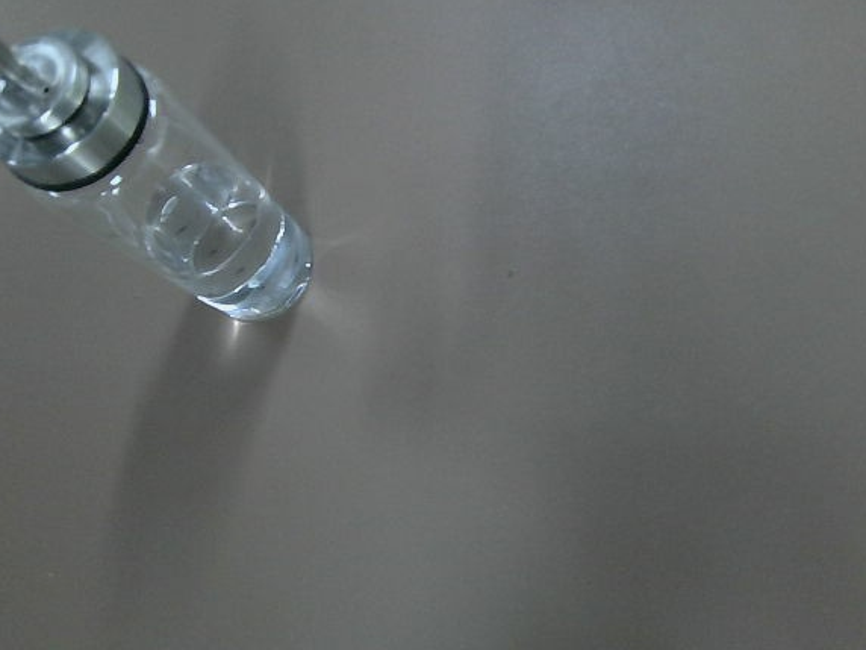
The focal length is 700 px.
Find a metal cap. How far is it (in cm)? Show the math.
Position in the image: (61, 135)
Endpoints: (7, 164), (117, 54)
Apparent size = √((117 − 7)² + (164 − 54)²) = 156 px
Actual size ≈ 4.9 cm
Depth = focal length × actual size / apparent size = 700 × 4.9 / 156 = 22.0 cm
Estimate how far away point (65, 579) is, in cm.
33.5
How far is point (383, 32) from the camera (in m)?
0.404
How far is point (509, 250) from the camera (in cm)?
35.5
